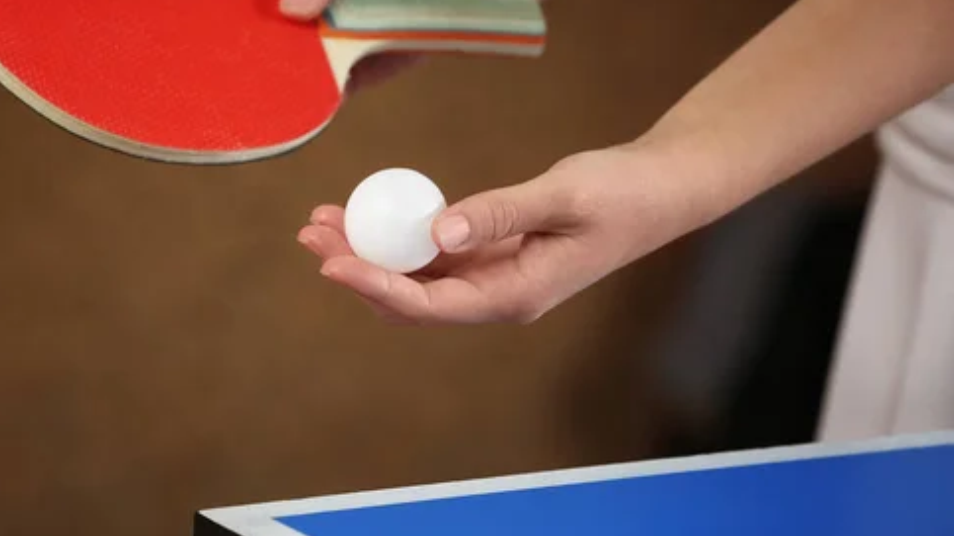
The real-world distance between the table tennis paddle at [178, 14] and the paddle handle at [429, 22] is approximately 11.0 cm.
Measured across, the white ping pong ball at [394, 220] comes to 3.8 cm.
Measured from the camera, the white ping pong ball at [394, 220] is 84.2 cm away.
